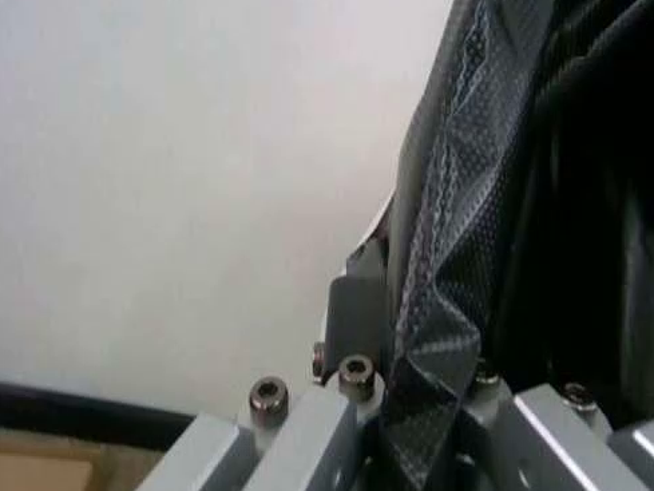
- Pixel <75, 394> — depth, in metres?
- 0.501 m.
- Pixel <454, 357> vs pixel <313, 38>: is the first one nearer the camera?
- Yes.
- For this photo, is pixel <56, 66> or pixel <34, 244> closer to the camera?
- Pixel <56, 66>.
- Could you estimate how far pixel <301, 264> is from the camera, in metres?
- 0.417 m.
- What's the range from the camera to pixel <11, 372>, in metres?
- 0.490 m.
